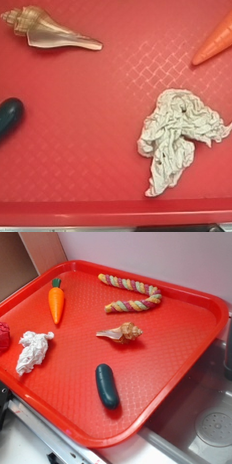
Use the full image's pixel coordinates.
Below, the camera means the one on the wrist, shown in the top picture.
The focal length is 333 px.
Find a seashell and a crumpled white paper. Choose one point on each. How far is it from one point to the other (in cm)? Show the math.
Seashell: at (47, 30), depth ≈ 27.3 cm
Crumpled white paper: at (179, 135), depth ≈ 26.4 cm
Gap in the image plane ≈ 13.9 cm
Depth gap = 27.3 - 26.4 = 0.9 cm
Straight-line distance = sqrt(gap in the image plane^2 + depth gap^2) = sqrt(13.9^2 + 0.9^2) = 13.9 cm
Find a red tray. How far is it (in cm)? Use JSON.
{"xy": [146, 208], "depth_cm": 26.8}
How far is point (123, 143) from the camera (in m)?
0.283
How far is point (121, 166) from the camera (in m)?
0.281
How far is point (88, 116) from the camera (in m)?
0.285
